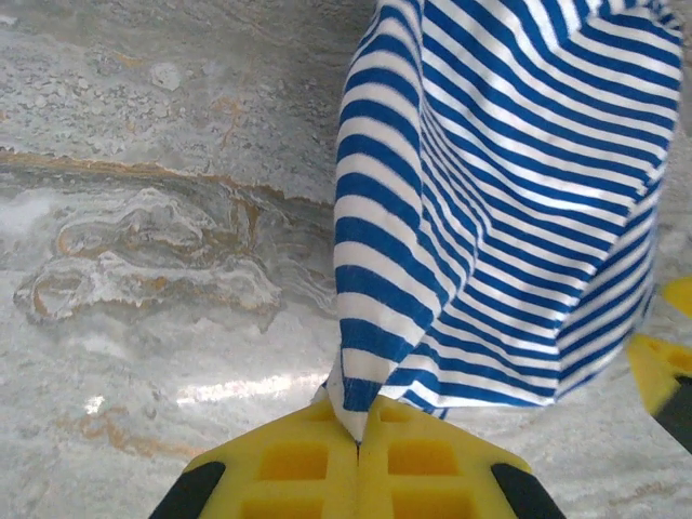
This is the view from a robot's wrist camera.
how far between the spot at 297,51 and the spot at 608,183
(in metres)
0.166 metres

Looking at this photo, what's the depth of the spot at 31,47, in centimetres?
14.9 centimetres

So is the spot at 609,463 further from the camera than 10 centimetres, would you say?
Yep

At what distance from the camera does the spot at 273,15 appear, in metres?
0.170 metres

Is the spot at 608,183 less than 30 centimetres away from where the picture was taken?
Yep

